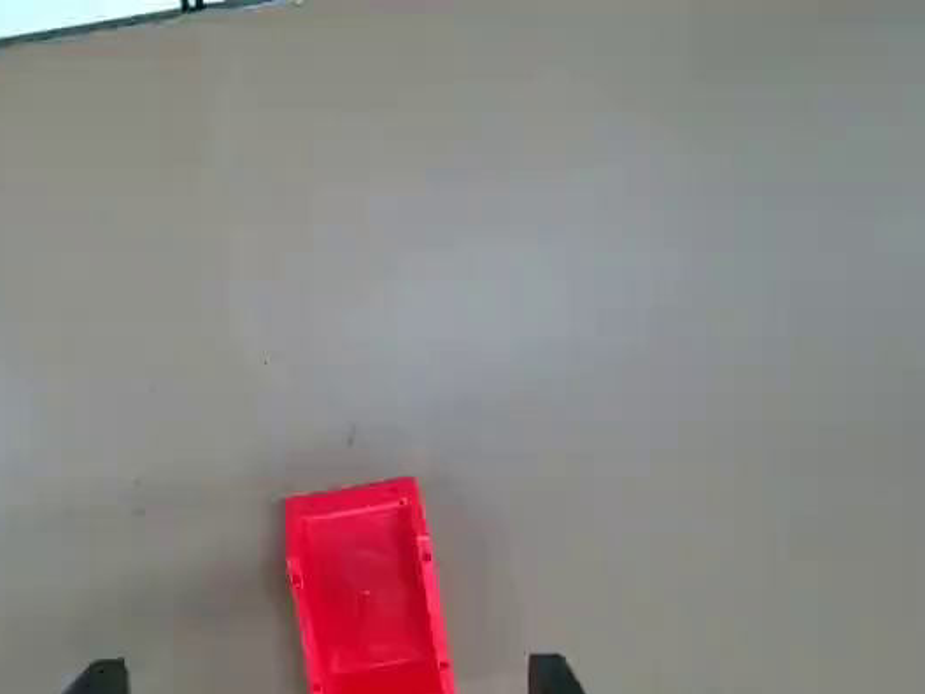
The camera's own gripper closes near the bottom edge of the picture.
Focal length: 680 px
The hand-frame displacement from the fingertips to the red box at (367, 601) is 0.3 centimeters to the right, 15.1 centimeters down and 42.2 centimeters forward.
